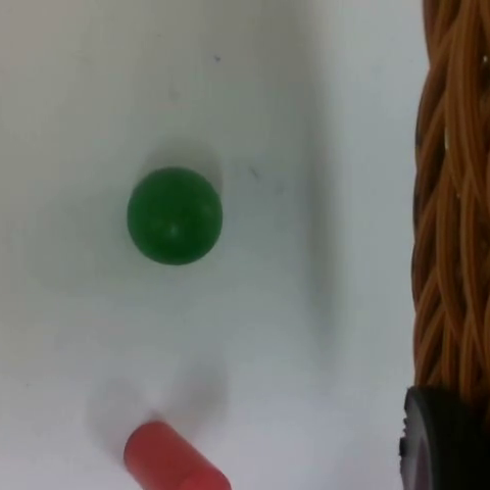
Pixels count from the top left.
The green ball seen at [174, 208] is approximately 43 mm in width.
